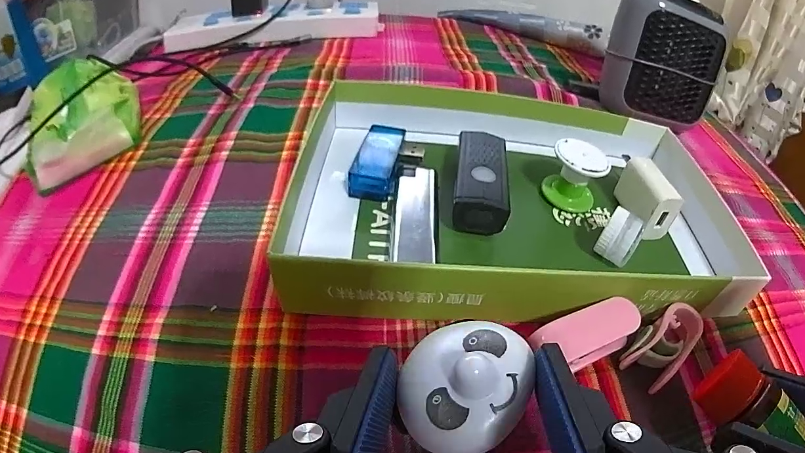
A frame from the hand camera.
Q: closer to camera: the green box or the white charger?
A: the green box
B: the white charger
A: A: the green box
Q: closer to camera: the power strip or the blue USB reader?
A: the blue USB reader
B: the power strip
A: A: the blue USB reader
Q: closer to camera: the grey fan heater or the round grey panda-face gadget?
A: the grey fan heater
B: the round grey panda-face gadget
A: B: the round grey panda-face gadget
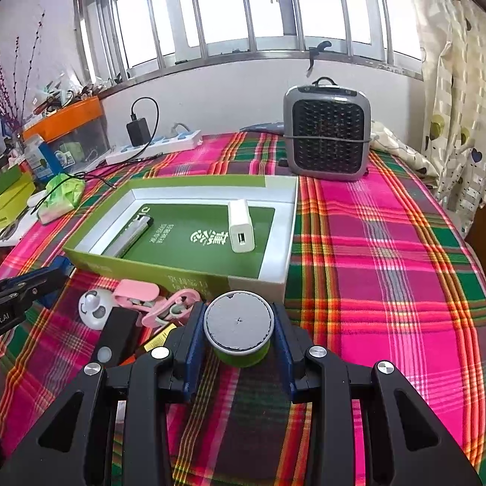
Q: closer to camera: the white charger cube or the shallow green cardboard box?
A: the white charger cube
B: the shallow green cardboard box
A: B: the shallow green cardboard box
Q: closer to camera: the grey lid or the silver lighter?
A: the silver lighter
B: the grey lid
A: B: the grey lid
